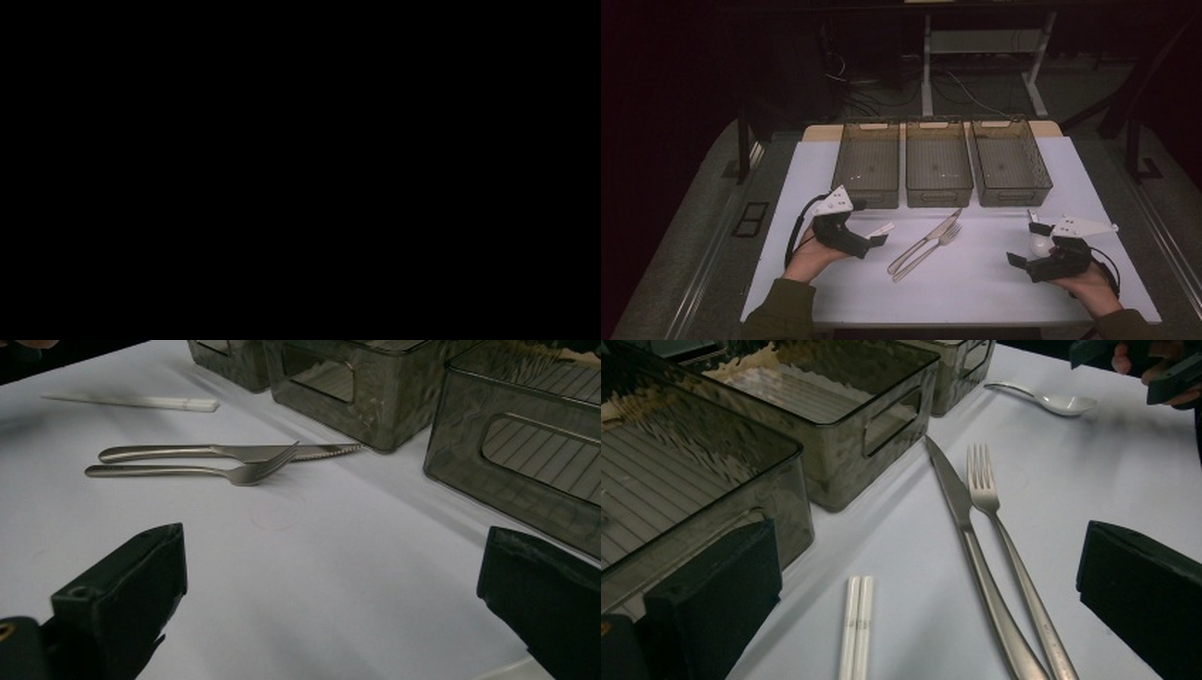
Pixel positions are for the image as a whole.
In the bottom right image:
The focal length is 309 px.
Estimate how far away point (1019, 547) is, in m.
0.229
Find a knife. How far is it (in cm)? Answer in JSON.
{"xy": [964, 526], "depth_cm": 23.3}
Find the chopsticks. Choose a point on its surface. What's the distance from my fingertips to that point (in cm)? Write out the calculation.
Where the fingertips would meet: pixel (927, 530), depth ≈ 11.4 cm
Chopsticks: pixel (856, 622), depth ≈ 18.0 cm
Ahead = object depth − fingertip depth = 18.0 − 11.4 = 6.6 cm
Right of the fingertips ≈ -3.6 cm
Down from the fingertips ≈ 5.8 cm
Distance = √(ahead² + right² + down²) = √(6.6² + (-3.6)² + 5.8²) = 9.5 cm
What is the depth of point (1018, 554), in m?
0.218
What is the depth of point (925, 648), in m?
0.174
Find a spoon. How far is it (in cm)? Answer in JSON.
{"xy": [1048, 401], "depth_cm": 37.3}
